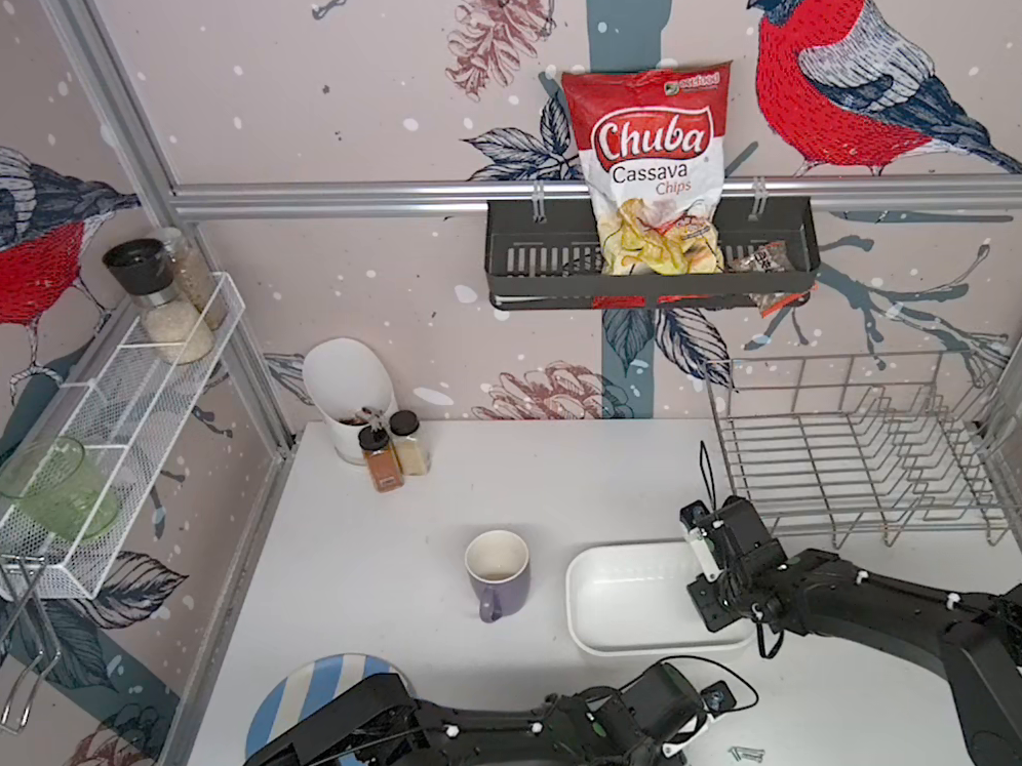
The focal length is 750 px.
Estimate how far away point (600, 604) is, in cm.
103.6
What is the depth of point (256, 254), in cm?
103.5
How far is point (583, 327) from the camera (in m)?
1.151
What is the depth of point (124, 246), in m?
0.819
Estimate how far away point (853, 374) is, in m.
1.214
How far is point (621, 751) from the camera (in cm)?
68.8
